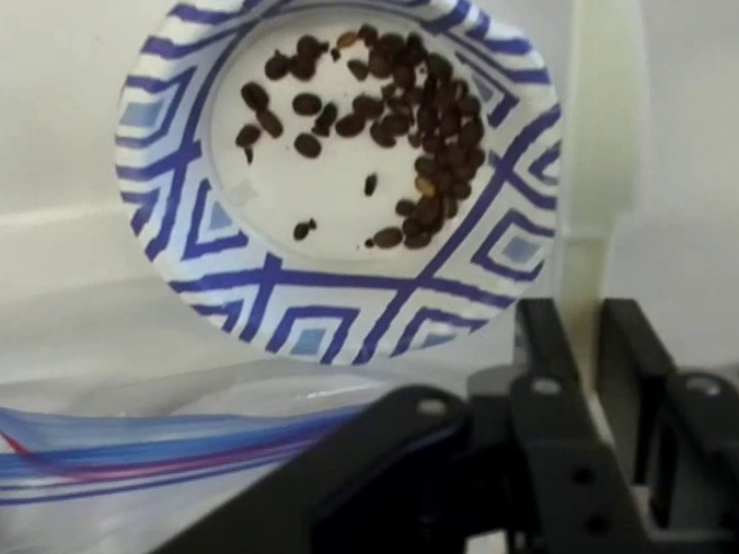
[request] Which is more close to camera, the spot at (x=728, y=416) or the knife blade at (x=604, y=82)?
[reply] the spot at (x=728, y=416)
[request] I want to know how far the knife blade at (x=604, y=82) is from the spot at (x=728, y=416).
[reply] 6.4 cm
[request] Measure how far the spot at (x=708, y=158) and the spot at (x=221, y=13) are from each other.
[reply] 18.6 cm
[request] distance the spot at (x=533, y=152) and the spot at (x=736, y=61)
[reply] 8.5 cm
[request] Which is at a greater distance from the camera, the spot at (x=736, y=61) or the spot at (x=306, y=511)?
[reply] the spot at (x=736, y=61)
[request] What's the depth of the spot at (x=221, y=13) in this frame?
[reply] 23.7 cm
